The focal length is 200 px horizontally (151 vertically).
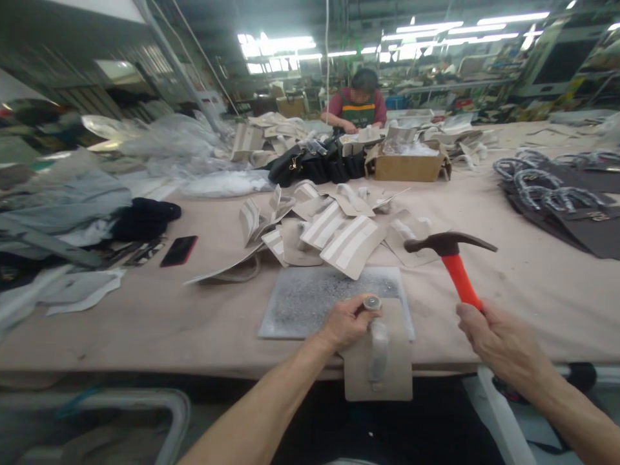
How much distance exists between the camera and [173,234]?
79.6 cm

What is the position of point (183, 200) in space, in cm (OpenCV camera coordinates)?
(-55.0, -19.1, 99.5)

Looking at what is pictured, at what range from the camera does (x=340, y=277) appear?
0.485 meters

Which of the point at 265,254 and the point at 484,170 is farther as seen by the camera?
the point at 484,170

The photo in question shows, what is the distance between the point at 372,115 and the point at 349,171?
3.702 ft

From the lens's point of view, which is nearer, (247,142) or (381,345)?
(381,345)

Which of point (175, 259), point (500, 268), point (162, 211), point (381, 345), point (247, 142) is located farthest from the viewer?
point (247, 142)

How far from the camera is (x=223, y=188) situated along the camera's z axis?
0.987 m

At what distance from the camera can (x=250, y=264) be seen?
589 mm

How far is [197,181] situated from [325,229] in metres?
0.824

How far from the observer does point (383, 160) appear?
0.811m

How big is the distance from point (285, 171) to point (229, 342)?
0.800 metres

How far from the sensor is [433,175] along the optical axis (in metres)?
0.781

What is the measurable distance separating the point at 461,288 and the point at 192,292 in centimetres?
59.1

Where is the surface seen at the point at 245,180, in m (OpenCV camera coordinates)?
(-0.285, -0.320, 0.990)

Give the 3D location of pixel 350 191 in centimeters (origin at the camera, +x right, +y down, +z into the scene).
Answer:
(13.8, -18.4, 67.3)

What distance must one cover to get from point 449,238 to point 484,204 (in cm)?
61.7

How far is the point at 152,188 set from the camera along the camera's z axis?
104.2 cm

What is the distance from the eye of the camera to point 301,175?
957 millimetres

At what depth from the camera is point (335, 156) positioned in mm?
829

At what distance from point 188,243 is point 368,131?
1.084 metres

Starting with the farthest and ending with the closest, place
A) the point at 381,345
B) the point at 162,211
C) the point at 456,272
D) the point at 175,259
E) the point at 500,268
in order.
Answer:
1. the point at 162,211
2. the point at 175,259
3. the point at 500,268
4. the point at 381,345
5. the point at 456,272

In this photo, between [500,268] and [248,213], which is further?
[248,213]
